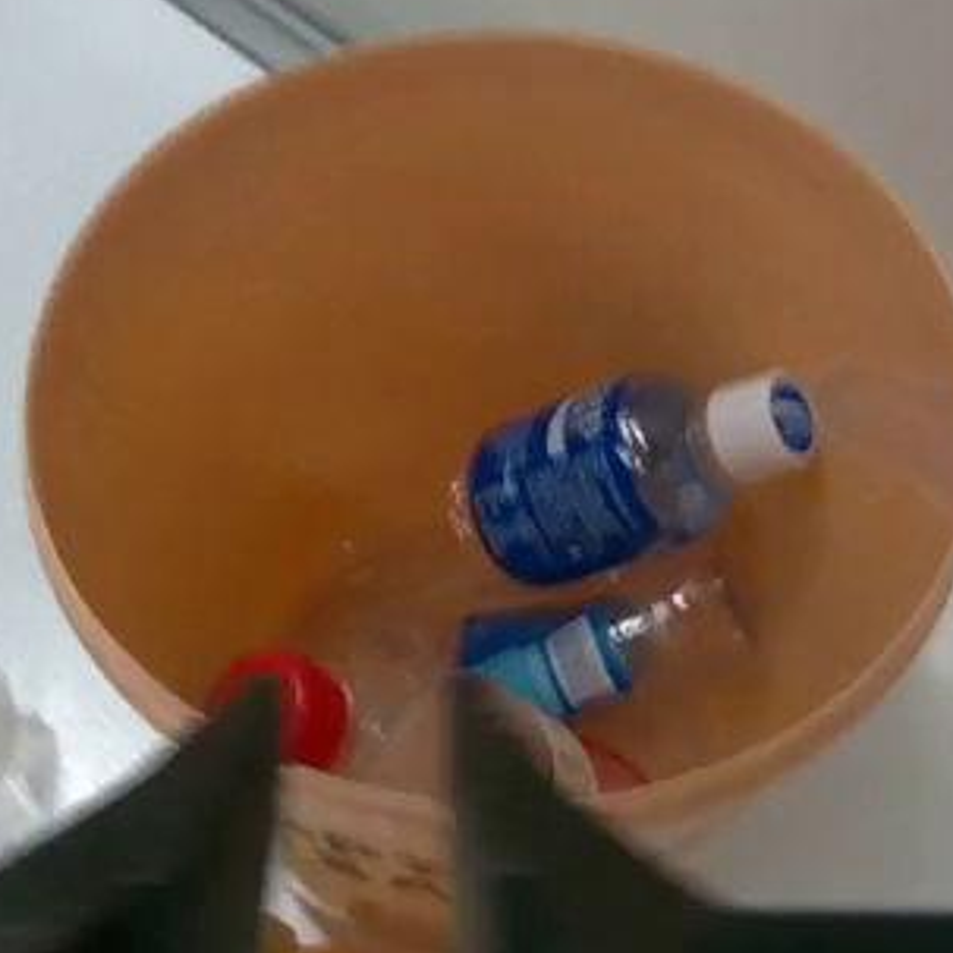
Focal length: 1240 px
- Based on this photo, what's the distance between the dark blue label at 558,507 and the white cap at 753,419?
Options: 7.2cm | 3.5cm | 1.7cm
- 7.2cm
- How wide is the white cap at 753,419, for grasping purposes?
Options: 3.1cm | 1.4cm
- 3.1cm
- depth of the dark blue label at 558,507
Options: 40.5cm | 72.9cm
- 40.5cm
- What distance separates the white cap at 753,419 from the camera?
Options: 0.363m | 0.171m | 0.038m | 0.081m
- 0.363m
